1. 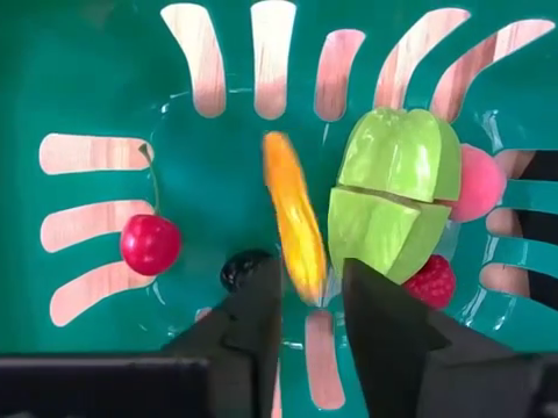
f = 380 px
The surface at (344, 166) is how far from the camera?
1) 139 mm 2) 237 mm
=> 1) 139 mm
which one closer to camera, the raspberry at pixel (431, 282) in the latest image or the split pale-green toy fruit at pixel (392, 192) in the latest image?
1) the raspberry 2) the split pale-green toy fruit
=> 2) the split pale-green toy fruit
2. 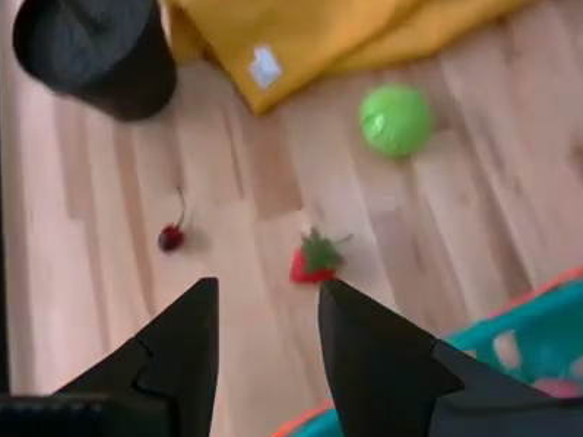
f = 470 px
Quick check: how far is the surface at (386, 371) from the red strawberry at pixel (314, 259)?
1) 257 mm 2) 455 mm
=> 1) 257 mm
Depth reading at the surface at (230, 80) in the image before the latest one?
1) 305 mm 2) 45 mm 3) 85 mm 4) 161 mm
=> 4) 161 mm
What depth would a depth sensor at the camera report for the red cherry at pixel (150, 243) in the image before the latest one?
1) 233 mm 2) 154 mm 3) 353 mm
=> 2) 154 mm
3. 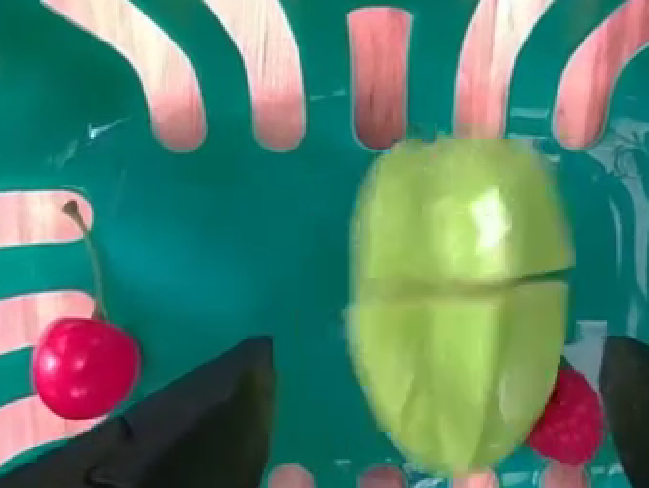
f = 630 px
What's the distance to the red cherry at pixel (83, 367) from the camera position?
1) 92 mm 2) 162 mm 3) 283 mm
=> 2) 162 mm
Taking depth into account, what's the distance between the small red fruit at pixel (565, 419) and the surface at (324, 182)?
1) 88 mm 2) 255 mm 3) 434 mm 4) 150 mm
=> 1) 88 mm
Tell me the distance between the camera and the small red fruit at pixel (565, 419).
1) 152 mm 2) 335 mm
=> 1) 152 mm
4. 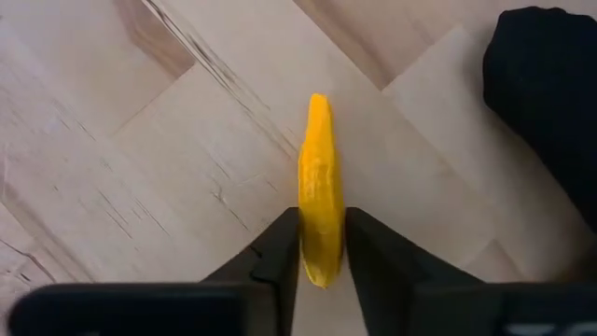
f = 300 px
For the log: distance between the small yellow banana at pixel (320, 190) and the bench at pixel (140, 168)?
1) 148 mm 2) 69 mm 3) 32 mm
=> 2) 69 mm
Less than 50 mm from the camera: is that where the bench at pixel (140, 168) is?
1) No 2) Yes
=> 1) No
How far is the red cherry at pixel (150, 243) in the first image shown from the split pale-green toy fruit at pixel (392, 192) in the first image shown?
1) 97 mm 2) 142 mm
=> 1) 97 mm
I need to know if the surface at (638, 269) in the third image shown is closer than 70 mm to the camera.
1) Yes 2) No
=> 2) No
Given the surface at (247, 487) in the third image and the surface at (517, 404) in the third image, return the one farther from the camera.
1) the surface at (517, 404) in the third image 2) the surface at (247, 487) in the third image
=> 1) the surface at (517, 404) in the third image
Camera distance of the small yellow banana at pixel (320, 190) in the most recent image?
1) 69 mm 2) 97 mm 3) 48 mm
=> 2) 97 mm
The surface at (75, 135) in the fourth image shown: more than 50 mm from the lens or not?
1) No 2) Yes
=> 2) Yes
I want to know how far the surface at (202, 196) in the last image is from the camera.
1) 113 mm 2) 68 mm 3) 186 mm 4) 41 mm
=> 1) 113 mm
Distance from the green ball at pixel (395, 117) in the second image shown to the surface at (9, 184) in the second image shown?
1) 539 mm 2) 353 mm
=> 2) 353 mm
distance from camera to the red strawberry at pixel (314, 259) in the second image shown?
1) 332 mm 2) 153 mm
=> 1) 332 mm
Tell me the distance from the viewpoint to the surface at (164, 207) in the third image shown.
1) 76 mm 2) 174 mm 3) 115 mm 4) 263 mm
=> 2) 174 mm
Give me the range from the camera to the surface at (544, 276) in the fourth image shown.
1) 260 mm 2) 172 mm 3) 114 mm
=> 3) 114 mm
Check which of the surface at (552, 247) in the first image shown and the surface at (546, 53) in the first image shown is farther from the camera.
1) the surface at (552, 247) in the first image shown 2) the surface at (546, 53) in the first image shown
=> 1) the surface at (552, 247) in the first image shown
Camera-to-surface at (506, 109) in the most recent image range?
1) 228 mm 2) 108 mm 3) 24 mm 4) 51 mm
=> 2) 108 mm
